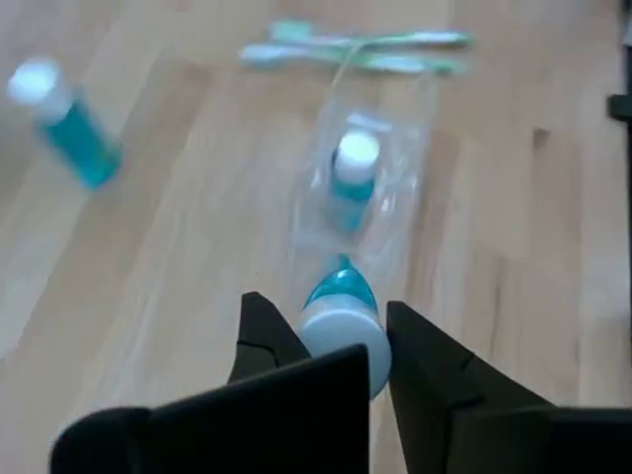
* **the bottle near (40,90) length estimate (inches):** 3.5
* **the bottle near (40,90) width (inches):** 1.1
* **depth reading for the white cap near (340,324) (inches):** 3.7
